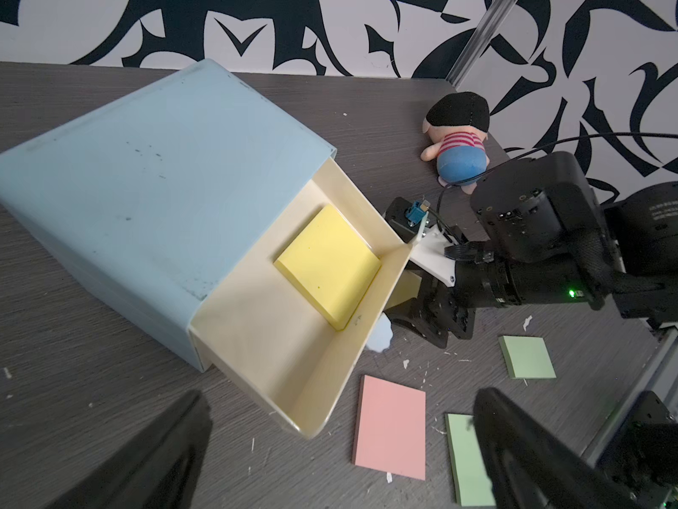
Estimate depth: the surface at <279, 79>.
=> 530 mm
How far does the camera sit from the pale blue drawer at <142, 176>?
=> 164 mm
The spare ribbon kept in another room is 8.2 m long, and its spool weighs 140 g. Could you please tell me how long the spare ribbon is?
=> 8.2 m
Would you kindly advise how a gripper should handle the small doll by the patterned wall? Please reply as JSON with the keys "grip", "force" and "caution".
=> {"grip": "close the fingers around the body", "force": "gentle", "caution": "avoid snagging the nearby cable"}
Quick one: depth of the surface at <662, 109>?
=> 529 mm
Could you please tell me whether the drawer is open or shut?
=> Pulled open
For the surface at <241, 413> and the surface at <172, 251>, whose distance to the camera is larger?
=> the surface at <241, 413>
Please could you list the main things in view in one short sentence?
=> There is a pale blue box with a drawer, yellow, pink and green sticky-note pads, a small doll, and a black robot arm on a dark wood-look surface.
